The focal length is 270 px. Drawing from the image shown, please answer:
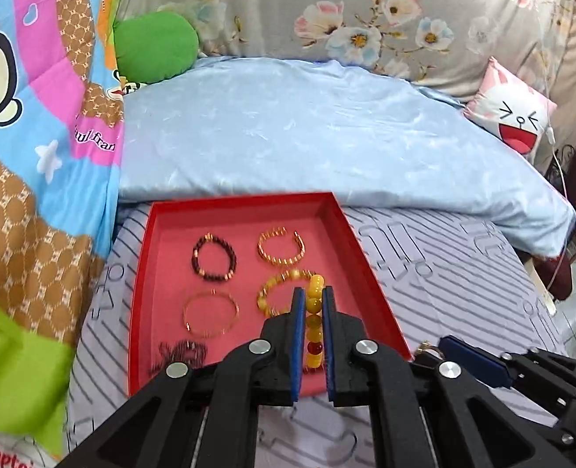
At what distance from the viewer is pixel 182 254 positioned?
1.071 ft

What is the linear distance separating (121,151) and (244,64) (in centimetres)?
66.1

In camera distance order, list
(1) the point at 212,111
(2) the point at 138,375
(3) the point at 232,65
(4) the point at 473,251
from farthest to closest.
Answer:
(3) the point at 232,65 → (1) the point at 212,111 → (4) the point at 473,251 → (2) the point at 138,375

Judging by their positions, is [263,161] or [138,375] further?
[263,161]

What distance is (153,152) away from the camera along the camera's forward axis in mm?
405

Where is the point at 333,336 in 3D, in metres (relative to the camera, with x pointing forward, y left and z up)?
(0.085, -0.014, -0.034)

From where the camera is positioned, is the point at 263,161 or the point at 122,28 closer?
the point at 263,161

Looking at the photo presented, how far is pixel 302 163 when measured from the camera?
428 mm

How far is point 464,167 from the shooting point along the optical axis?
0.52 m

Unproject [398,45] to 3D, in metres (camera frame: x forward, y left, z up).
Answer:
(0.846, -0.435, 0.775)

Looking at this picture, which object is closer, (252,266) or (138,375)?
(138,375)

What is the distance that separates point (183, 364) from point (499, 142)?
1.17 m

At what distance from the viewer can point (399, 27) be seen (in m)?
0.77

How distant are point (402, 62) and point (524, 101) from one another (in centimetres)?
56.5

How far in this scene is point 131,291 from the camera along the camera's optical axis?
0.28m

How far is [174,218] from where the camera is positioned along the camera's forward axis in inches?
13.32

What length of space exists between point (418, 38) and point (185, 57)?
3.002 ft

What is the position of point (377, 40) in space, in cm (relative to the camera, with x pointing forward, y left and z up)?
(84.0, -34.2, 77.7)

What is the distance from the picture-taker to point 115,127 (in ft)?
1.39

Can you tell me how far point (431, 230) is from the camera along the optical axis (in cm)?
39.8

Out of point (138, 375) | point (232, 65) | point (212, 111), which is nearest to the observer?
point (138, 375)

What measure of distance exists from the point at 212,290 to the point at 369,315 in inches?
6.95

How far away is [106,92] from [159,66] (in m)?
0.30
